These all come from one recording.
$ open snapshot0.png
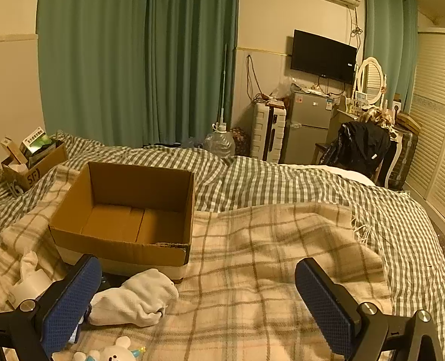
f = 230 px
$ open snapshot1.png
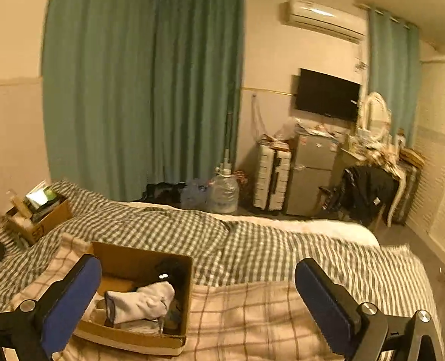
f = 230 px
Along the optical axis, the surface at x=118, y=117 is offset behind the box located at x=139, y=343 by 134 cm.
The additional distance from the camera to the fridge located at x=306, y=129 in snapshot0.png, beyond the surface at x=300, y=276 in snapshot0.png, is 194 cm.
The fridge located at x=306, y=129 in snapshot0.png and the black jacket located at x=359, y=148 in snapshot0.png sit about 78 cm from each other.
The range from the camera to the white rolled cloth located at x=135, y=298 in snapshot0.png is 25 cm.
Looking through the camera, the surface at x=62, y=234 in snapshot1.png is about 46 cm away.
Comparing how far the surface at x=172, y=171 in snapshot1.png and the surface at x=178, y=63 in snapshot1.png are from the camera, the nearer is the surface at x=178, y=63 in snapshot1.png.
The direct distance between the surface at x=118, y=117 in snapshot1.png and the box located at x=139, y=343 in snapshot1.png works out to 168 cm.
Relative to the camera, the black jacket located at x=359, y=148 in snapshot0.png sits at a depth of 131 cm.
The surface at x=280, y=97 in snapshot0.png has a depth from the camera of 211 cm.
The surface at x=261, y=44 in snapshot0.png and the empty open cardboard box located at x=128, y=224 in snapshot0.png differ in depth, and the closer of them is the empty open cardboard box located at x=128, y=224 in snapshot0.png.
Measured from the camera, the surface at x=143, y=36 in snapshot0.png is 197 cm away.
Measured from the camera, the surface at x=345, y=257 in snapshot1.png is 57 cm away.
